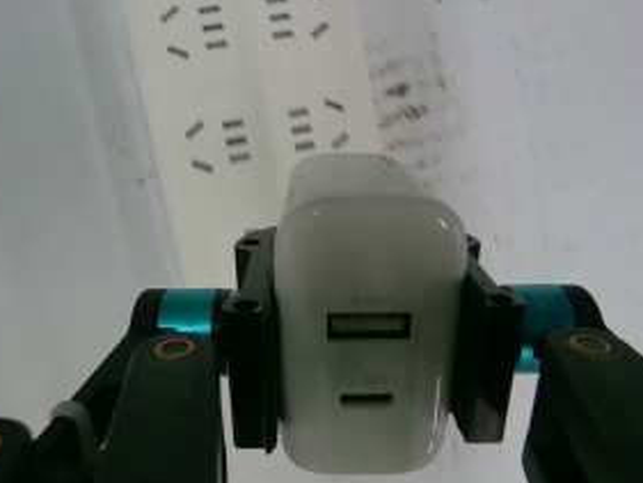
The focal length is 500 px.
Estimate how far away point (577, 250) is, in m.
0.245
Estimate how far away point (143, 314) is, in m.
0.090
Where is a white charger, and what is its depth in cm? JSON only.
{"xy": [369, 246], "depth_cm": 8.4}
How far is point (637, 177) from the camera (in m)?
0.246
